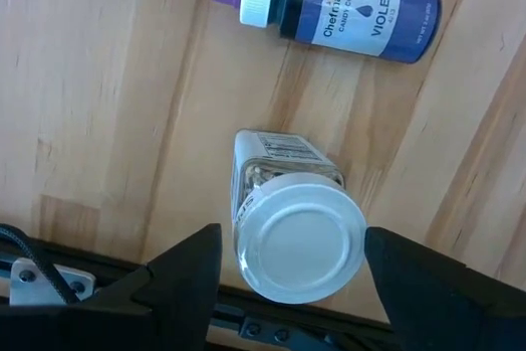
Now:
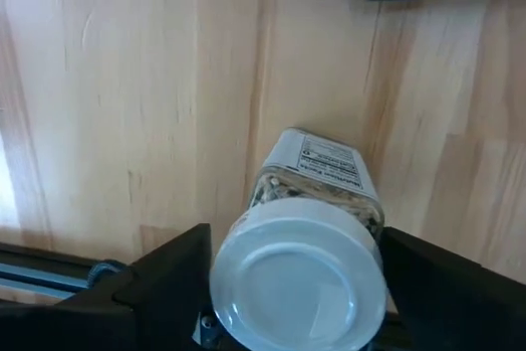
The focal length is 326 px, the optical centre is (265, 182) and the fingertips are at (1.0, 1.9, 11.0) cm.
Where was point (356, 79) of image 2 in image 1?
[264, 95]
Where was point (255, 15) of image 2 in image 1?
[187, 25]
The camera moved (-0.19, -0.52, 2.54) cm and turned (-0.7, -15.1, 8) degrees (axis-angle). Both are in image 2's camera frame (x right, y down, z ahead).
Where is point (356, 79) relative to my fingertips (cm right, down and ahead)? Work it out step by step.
Same point in image 1: (264, 95)
Lens distortion: small
With the camera's turn undone = (264, 95) rotated by (0.7, 15.1, -8) degrees = (339, 83)
Disparity in x = 339 - 356 = -17 px
Pixels from centre = 339 - 265 = 74 px
Depth = (focal length * move right - pixels from centre * move ahead) / disparity = (326 * (-0.19) - 74 * 2.54) / (-17) = (-61.94 - 187.96) / (-17) = -249.9 / (-17) = 14.7 cm
Right of the camera = (x - centre x) * depth / focal length = (356 - 265) * 14.7 / 326 = 4.1 cm
Down from the camera = (y - centre y) * depth / focal length = (79 - 182) * 14.7 / 326 = -4.6 cm
Offset = (right, down, depth) - fingertips = (4.1, -4.6, 14.7) - (1.0, 1.9, 11.0) = (3.1, -6.5, 3.7) cm
Is that point where the fingertips would close? no
